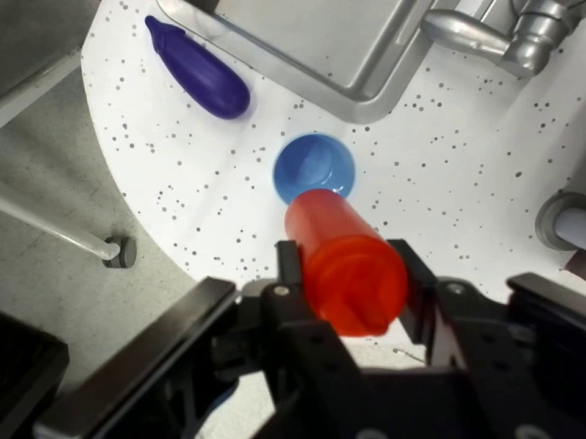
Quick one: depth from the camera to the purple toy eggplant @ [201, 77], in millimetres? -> About 285 millimetres
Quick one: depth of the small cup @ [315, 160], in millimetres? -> About 251 millimetres
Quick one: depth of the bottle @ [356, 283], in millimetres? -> About 141 millimetres
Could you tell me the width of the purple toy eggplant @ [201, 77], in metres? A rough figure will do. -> About 0.03 metres
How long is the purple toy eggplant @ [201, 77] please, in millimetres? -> About 78 millimetres
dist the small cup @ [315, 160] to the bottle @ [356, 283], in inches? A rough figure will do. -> About 5 inches
